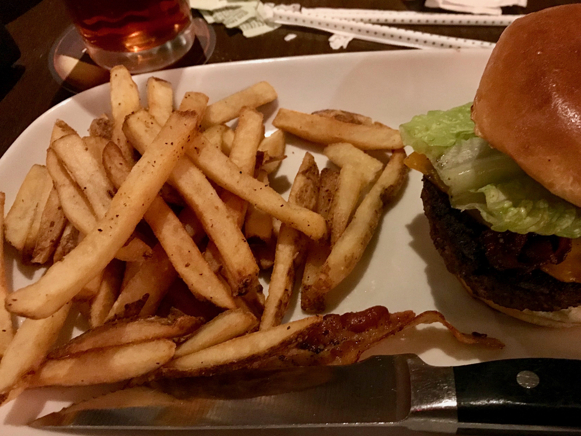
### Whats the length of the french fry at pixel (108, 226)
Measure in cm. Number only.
9.9

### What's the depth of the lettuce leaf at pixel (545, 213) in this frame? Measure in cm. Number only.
22.1

